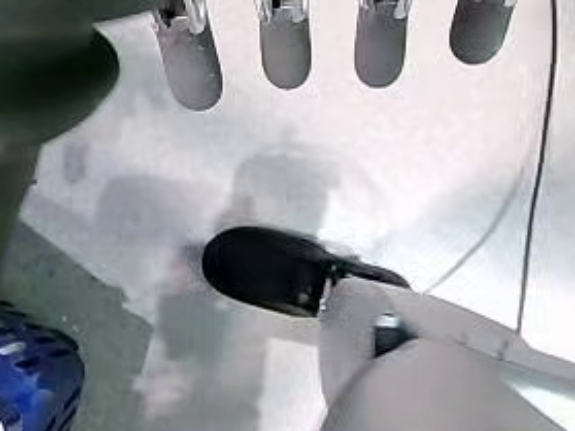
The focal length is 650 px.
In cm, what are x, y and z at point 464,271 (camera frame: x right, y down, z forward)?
(17.4, 5.4, 63.1)

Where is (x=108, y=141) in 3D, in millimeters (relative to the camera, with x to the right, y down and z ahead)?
(-172, -72, 642)

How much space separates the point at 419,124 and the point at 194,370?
32.3 centimetres

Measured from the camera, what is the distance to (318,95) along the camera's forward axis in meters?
0.642

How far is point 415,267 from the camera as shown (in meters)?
0.631

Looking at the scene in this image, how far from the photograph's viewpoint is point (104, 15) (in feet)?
0.188

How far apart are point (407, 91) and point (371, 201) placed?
4.47 inches

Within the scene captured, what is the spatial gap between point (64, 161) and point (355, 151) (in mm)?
280

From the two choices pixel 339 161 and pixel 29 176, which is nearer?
pixel 29 176

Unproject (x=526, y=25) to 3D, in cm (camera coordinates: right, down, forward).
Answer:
(23.7, -18.9, 64.2)

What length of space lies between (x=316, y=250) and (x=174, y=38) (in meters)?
0.477

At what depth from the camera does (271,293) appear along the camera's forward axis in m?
0.589

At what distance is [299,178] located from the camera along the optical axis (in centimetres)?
63.7

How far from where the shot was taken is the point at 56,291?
24.86 inches

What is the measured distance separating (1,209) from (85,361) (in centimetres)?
60.5

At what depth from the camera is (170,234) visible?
2.085ft

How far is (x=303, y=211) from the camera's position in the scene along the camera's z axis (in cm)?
63.5

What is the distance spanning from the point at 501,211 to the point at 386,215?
114 millimetres

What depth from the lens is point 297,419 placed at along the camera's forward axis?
24.77 inches
